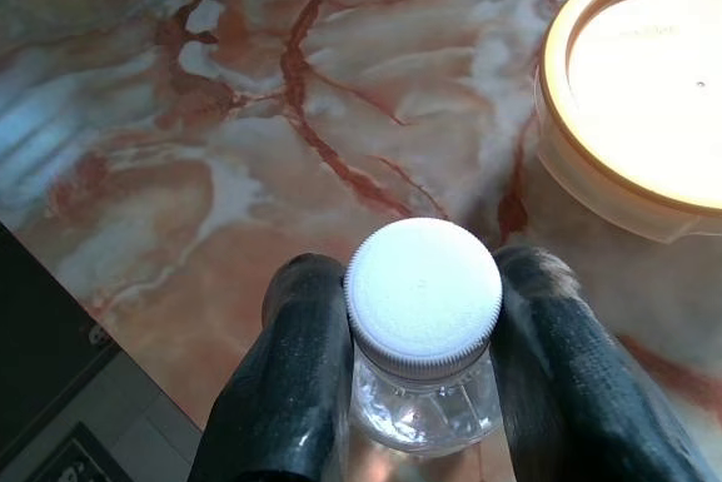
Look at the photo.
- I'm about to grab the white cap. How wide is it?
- about 2.6 cm
